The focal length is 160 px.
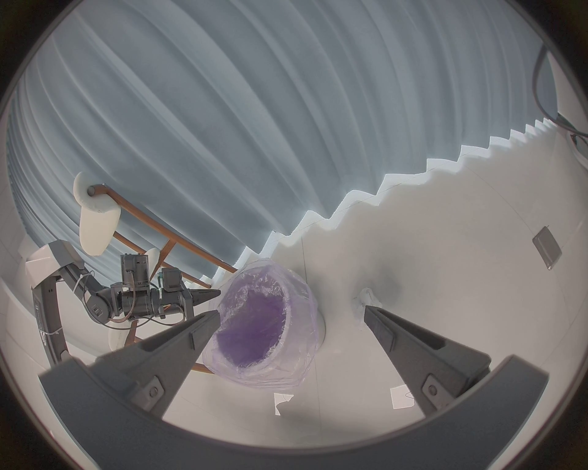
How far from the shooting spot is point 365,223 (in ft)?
1.869

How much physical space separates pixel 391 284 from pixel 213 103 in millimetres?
743

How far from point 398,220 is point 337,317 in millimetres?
390

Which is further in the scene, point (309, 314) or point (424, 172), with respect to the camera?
point (424, 172)

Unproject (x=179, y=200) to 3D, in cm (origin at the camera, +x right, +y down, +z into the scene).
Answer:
(-49.7, -15.2, 59.3)

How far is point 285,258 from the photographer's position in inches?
27.36

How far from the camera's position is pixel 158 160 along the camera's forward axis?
0.391 m

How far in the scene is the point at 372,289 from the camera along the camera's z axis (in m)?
0.422

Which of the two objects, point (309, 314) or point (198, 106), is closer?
point (309, 314)

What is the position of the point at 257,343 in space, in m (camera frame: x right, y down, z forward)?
(-0.088, 0.261, 0.333)

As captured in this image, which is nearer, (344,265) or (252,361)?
(252,361)

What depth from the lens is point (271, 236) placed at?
0.839 meters

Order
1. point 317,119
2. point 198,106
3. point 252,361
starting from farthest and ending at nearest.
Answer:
1. point 317,119
2. point 198,106
3. point 252,361

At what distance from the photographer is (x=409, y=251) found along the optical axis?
0.419m

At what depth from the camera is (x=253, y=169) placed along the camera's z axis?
1.663 ft

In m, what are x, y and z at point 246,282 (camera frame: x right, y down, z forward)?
(-0.107, 0.109, 0.347)

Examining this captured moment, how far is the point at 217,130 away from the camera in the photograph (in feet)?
1.288

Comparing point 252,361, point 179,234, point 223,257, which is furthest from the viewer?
point 223,257

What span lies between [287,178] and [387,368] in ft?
2.213

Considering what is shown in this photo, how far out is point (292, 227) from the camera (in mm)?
695

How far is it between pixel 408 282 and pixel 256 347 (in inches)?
16.87

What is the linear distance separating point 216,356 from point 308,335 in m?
0.217

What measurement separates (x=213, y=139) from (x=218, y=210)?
0.272m
